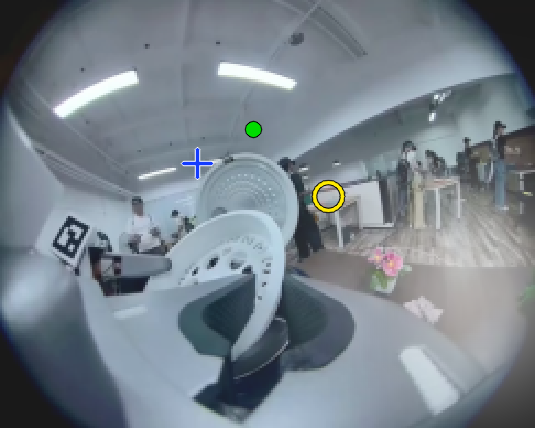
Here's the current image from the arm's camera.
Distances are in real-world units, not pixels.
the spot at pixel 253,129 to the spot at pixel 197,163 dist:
2.73 m
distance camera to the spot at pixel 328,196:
2.82 m
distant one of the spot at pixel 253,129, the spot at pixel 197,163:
the spot at pixel 197,163
